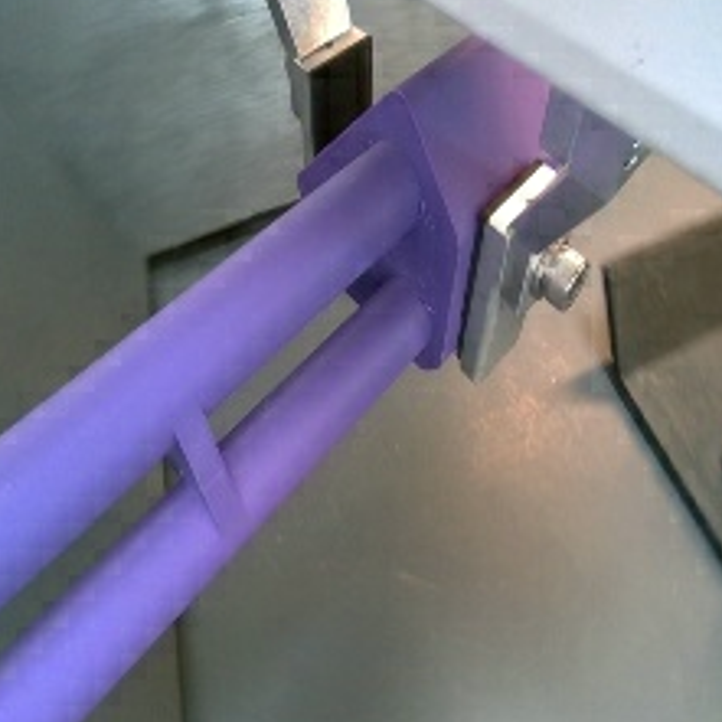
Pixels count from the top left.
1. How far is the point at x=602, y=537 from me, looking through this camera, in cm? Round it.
Depth: 20 cm.
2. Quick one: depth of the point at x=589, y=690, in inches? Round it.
About 7 in.
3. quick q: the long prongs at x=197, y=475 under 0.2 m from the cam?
yes
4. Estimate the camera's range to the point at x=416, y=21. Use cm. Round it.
The camera is 30 cm from the point at x=416, y=21.
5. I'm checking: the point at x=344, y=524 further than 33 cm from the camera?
no
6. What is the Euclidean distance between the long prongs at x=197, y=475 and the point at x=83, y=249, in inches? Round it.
approx 8 in
